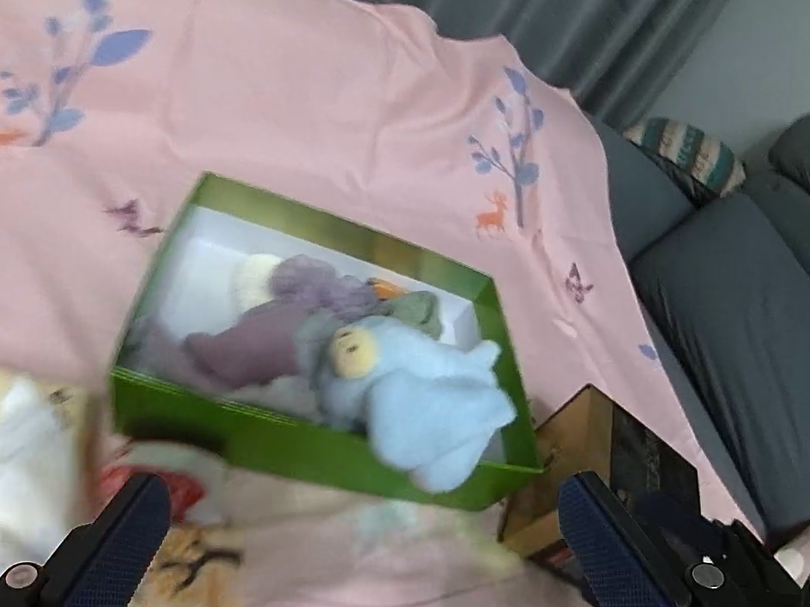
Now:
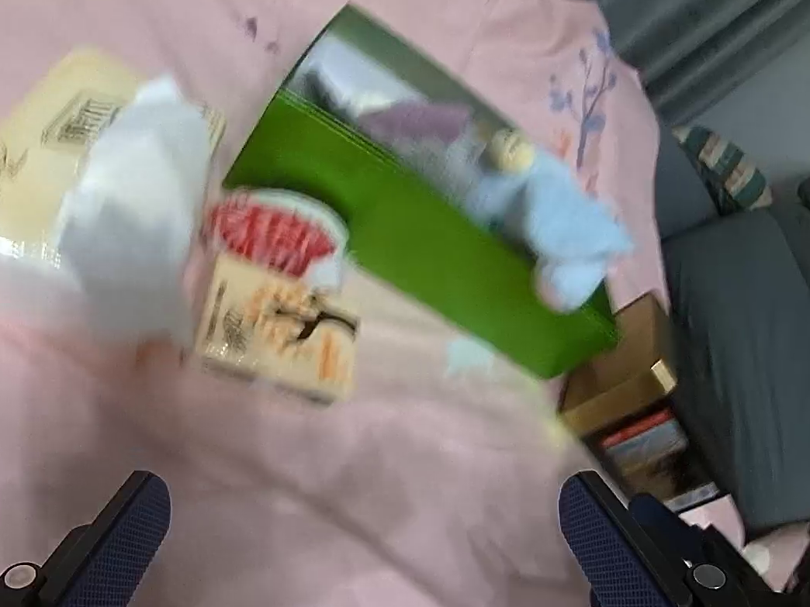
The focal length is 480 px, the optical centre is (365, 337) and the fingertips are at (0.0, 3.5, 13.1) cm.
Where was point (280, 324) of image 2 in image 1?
[168, 574]
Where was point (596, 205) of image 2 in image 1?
[451, 389]
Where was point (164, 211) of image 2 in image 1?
[41, 527]
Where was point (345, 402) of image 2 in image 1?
out of view
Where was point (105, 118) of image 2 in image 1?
out of view
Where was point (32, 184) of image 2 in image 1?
out of view
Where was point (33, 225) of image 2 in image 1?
out of view
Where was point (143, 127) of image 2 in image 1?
[8, 458]
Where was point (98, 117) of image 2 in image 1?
out of view
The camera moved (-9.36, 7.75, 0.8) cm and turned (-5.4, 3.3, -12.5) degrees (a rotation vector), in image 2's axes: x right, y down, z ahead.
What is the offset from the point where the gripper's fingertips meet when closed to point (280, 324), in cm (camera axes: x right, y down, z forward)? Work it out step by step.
In image 1: (168, 574)
Lens distortion: too large to triangulate
Depth by eye ≈ 19.2 cm
Right of the camera = (x - centre x) * depth / focal length = (280 - 365) * 19.2 / 480 = -3.4 cm
Down from the camera = (y - centre y) * depth / focal length = (324 - 337) * 19.2 / 480 = -0.5 cm
From the fingertips = (right, down, depth) - fingertips = (-3.4, -0.5, 19.2) - (0.0, 3.5, 13.1) = (-3.4, -4.0, 6.1) cm
Between the fingers? no
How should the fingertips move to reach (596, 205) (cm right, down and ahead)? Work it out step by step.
In image 1: (451, 389)
Lens distortion: too large to triangulate
Depth by eye ≈ 22.0 cm
Right of the camera ≈ 11.9 cm
Down from the camera ≈ -6.8 cm
From the fingertips = (right, down, depth) - fingertips = (11.9, -6.8, 22.0) - (0.0, 3.5, 13.1) = (11.9, -10.3, 8.9) cm
Between the fingers? no
